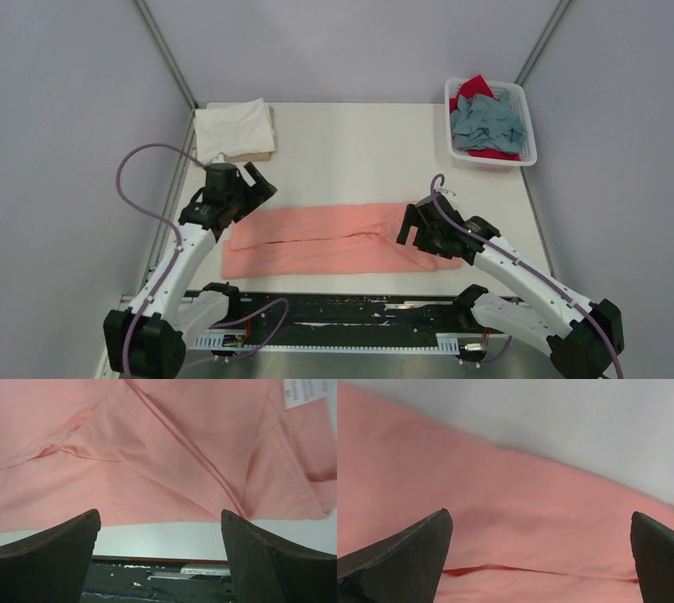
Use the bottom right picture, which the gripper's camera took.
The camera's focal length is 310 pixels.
Left or right of the claw is the pink cloth at (374, 463)?
=> Left
How far in the gripper's pointing direction does the pink cloth at (374, 463) lie beyond the fingertips? Answer in cm.
=> Roughly 7.2 cm
